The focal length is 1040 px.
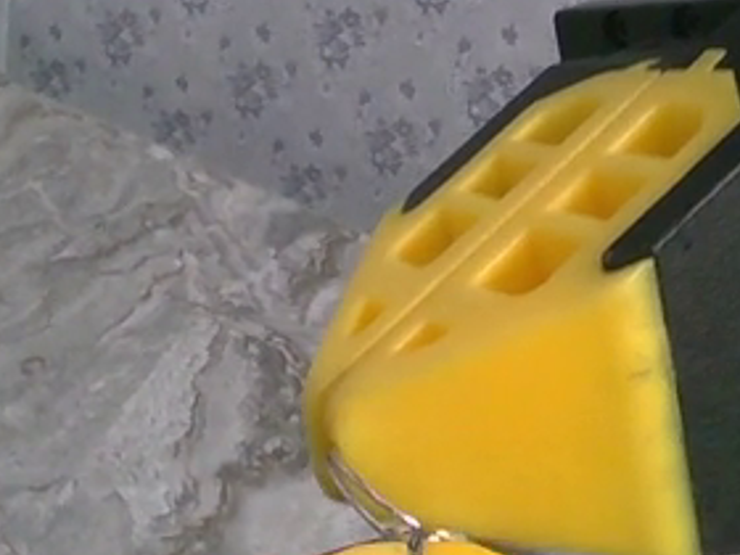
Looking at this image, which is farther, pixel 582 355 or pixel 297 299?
pixel 297 299

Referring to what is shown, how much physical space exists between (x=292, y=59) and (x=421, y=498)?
0.671 metres

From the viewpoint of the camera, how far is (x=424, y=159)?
75.8cm

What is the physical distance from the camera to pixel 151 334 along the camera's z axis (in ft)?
1.931

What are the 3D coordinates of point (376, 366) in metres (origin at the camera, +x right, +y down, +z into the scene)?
(0.001, 0.010, 0.114)

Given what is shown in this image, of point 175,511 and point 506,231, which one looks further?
point 175,511

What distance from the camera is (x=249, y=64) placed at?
2.533ft

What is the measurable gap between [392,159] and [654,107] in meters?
0.647

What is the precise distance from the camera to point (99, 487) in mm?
499

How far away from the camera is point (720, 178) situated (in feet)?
0.344

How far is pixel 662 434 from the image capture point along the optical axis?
0.106 metres

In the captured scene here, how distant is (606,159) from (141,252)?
55.2 cm

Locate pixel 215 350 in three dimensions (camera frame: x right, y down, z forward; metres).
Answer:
(-0.087, 0.040, 0.590)

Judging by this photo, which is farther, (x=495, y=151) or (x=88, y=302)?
(x=88, y=302)

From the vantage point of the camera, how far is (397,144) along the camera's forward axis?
0.758 metres

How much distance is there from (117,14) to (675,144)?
736 millimetres

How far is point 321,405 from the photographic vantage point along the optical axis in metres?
0.117
